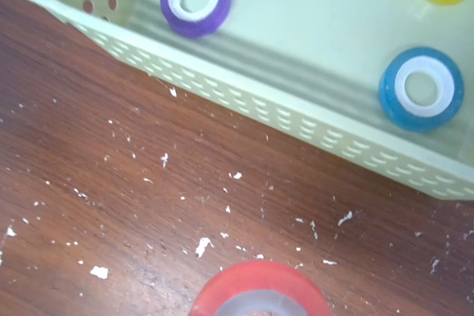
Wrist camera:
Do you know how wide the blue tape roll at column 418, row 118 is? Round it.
2 in
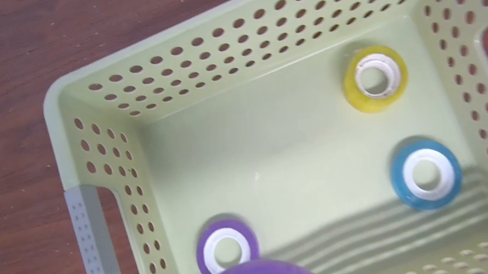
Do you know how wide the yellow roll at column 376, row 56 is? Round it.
2 in
